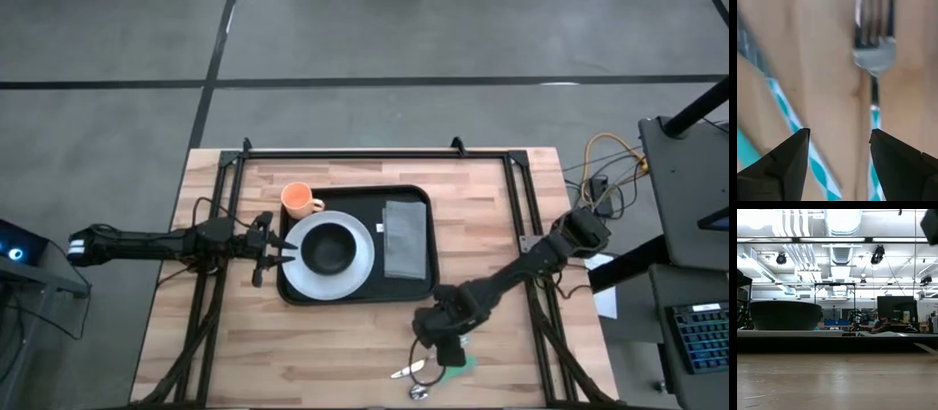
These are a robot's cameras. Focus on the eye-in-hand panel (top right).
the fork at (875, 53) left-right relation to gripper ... right
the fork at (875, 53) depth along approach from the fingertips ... 0.053 meters
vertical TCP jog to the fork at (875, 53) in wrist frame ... 0.042 meters up
